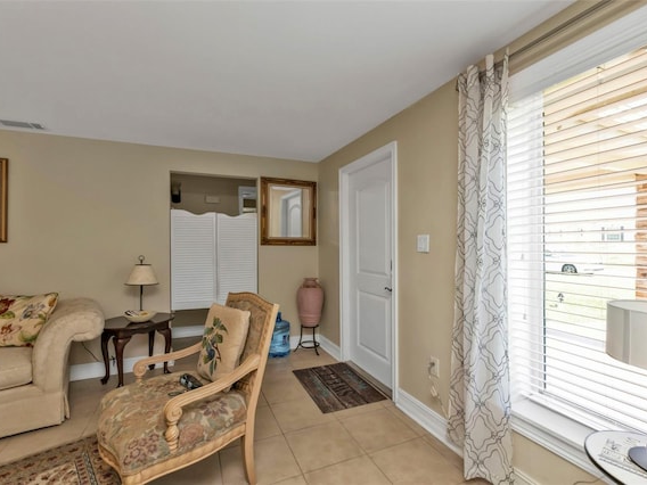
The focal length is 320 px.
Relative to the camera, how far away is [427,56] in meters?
1.79

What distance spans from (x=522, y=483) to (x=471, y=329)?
0.77 m

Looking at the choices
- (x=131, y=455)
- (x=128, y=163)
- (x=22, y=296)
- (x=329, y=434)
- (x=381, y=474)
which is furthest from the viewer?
(x=128, y=163)

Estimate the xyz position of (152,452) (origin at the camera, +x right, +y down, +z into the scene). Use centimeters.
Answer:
(-77, 94, 144)

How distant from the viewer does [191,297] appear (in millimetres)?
3596

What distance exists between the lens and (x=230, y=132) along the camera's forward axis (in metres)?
3.05

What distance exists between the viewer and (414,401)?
7.80 feet

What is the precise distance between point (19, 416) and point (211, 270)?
188 centimetres

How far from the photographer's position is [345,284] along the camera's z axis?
11.4 ft

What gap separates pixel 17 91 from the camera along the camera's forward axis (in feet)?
7.38

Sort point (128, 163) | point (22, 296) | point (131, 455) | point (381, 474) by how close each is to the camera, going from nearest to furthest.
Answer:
point (131, 455) → point (381, 474) → point (22, 296) → point (128, 163)

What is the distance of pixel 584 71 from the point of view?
1398 mm

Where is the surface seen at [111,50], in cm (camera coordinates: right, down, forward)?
(-117, -106, 178)

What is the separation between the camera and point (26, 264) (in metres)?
3.02

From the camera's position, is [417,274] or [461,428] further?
[417,274]

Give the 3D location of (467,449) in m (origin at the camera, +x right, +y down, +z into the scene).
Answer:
(0.79, 1.14, 1.73)

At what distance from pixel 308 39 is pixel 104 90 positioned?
5.05ft

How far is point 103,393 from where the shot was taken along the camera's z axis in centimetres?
285

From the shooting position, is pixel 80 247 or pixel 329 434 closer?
pixel 329 434

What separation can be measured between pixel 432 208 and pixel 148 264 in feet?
9.42

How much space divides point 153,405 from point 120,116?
7.52 feet

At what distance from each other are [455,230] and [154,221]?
9.91 ft

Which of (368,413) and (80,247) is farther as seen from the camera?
(80,247)
